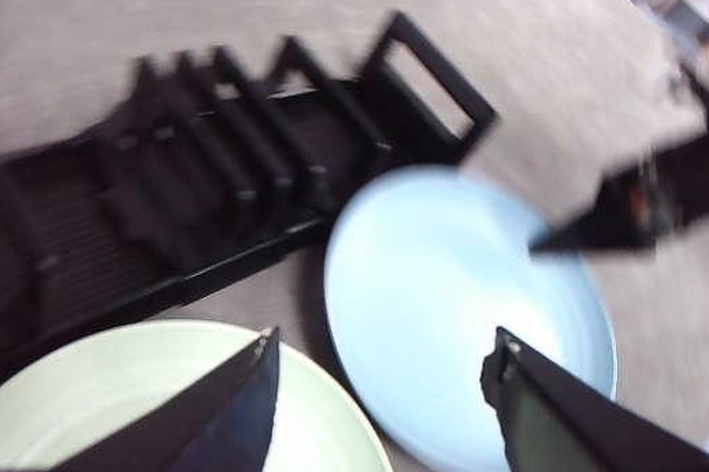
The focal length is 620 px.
Q: In image terms, is the rack at (173, 182) left of the end effector?
A: yes
Q: vertical gripper-frame offset to the green plate at (337, 471)?
A: down: 15.8 cm
Q: How much does the wrist need to advance for the fingertips to be even with the rack at (173, 182)?
A: ~23.6 cm
Q: gripper has to go left to reach the green plate at (337, 471)?
A: yes
Q: how far till the fingertips are even with the green plate at (337, 471)
A: ~13.9 cm
